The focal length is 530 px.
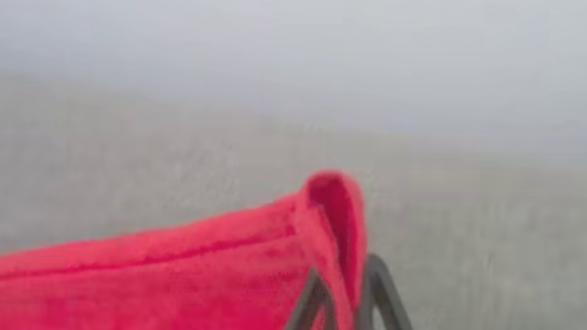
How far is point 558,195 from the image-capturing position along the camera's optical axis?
0.215 metres

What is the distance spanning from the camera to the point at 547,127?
1.178ft

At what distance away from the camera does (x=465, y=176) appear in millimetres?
227

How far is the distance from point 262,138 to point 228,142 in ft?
0.054

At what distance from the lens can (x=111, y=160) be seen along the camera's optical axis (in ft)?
0.852

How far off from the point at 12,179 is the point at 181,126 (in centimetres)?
8.3

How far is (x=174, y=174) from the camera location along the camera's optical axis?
0.818 ft

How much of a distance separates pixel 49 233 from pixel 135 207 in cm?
3.9

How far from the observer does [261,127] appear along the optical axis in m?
0.259

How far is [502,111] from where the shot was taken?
361 millimetres

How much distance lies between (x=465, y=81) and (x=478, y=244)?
17.3cm

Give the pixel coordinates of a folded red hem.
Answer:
(325,203)

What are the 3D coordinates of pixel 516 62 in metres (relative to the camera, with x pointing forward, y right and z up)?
(0.323, 0.139, 0.064)

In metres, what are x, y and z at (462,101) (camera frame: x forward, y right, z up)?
(0.365, 0.118, 0.044)

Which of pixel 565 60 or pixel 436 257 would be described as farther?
pixel 565 60

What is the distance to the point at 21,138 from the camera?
0.277 metres
